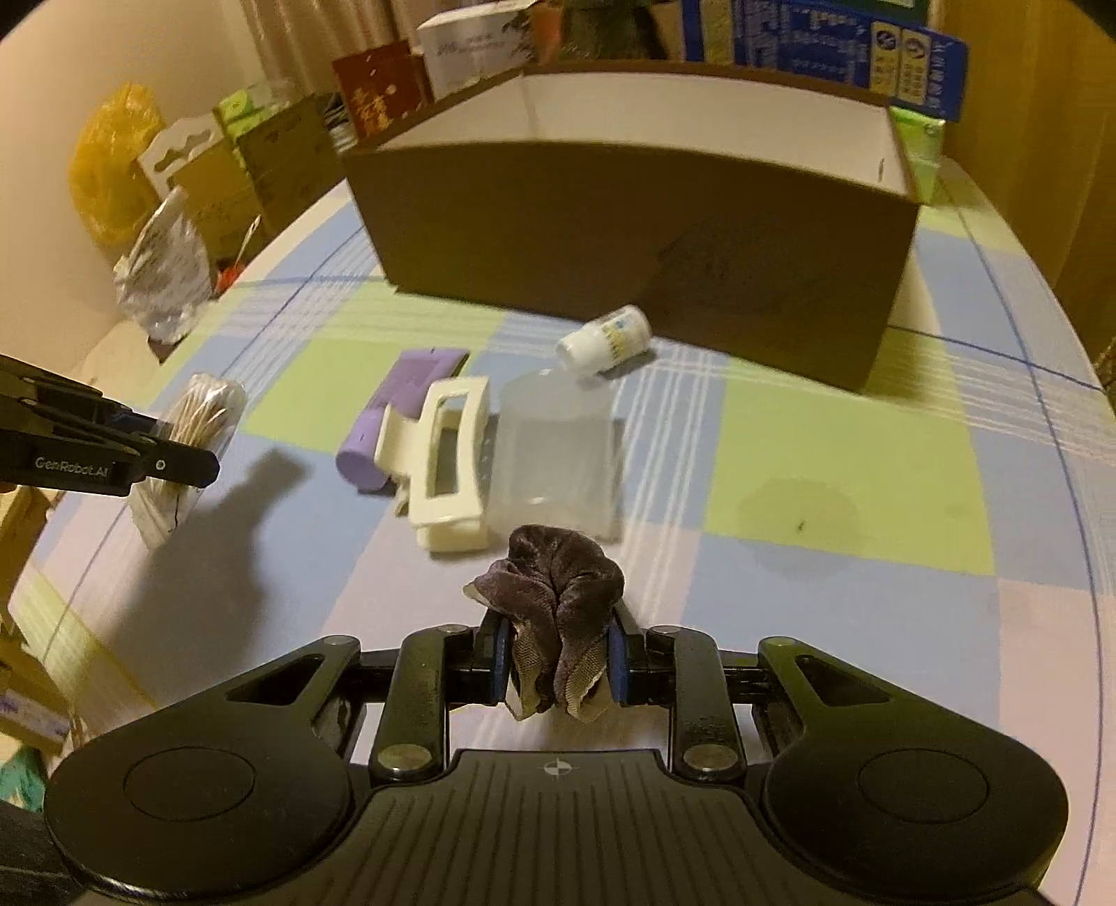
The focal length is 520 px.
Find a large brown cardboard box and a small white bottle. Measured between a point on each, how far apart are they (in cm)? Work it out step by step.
Large brown cardboard box: at (628, 237), depth ≈ 24.1 cm
Small white bottle: at (607, 342), depth ≈ 26.2 cm
Difference across the image ≈ 5.2 cm
Depth difference = 26.2 - 24.1 = 2.1 cm
Total distance = √(difference across the image² + depth difference²) = √(5.2² + 2.1²) = 5.6 cm
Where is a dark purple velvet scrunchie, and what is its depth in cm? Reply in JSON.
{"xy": [555, 593], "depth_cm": 12.5}
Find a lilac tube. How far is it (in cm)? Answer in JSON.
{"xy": [398, 412], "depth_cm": 23.2}
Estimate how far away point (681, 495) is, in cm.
22.6
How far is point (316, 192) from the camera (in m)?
1.09
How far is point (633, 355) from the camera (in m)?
0.28
